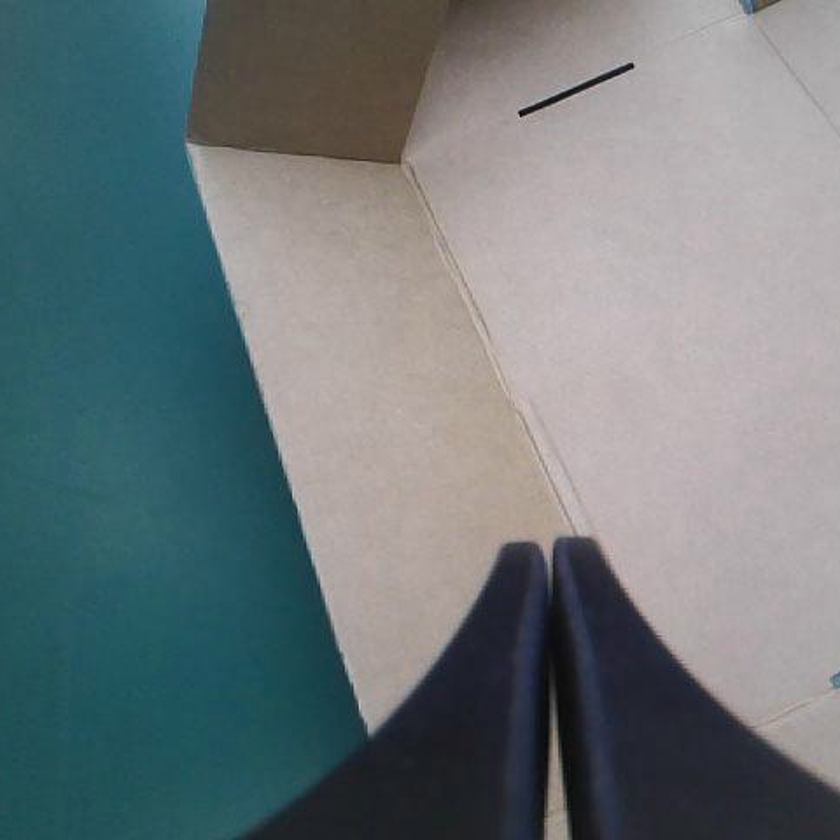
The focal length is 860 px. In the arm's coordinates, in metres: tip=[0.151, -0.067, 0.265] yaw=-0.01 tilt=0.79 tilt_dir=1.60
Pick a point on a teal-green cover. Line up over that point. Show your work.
Teal-green cover: at (168, 695)
Going straight down, the gripper lands at: (569, 701)
Gap right in the picture: about -0.147 m
Gap up in the picture: about 0.007 m
Picture right, in the arm's axes = (cos(yaw), sin(yaw)) = (cos(-0.01), sin(-0.01)) = (1.000, -0.010)
Picture up, in the arm's axes = (-sin(yaw), cos(yaw)) = (0.010, 1.000)
Move = gap right * picture right + gap up * picture up = -0.147 * (1.000, -0.010) + 0.007 * (0.010, 1.000) = (-0.147, 0.008) m
New position = tip + move = (0.151, -0.067) + (-0.147, 0.008) = (0.004, -0.059) m
Length of the move = sqrt((-0.147)^2 + 0.008^2) = 0.147 m
Already lined up (within 0.02 m)? 0.147 >= 0.02, so no
